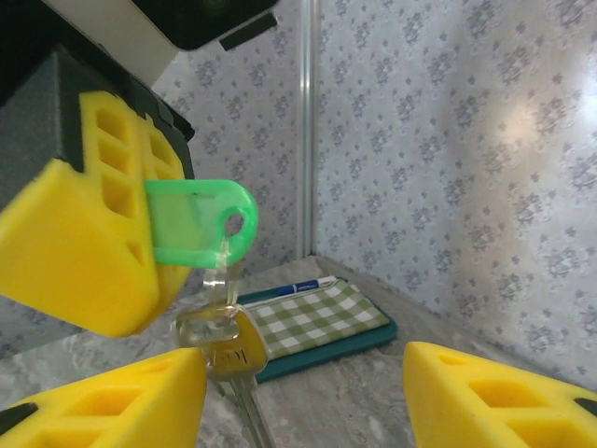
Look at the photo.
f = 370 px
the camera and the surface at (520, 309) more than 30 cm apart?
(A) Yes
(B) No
A

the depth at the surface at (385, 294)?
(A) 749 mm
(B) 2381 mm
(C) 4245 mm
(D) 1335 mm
A

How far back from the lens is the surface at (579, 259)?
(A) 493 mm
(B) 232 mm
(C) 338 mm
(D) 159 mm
A

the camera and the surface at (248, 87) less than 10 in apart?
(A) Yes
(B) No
B

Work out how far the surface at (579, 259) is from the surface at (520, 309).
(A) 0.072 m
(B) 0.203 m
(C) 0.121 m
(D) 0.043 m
C

